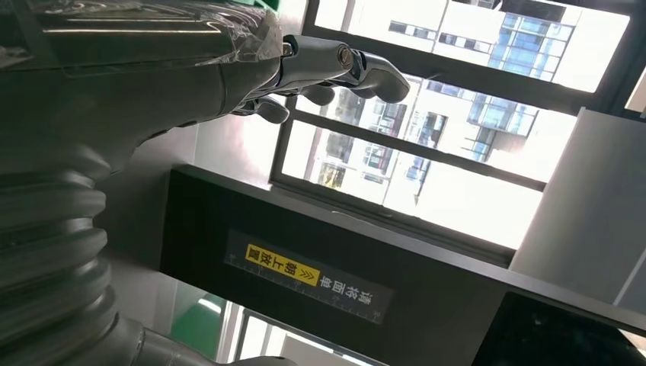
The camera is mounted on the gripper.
Let me know the depth of pixel <501, 184>.
about 2.00 metres
how far away is pixel <335, 264> from the camera in this shot
about 0.35 metres
Which one is deeper in the image, pixel <600, 316> or pixel <590, 261>?
pixel <590, 261>
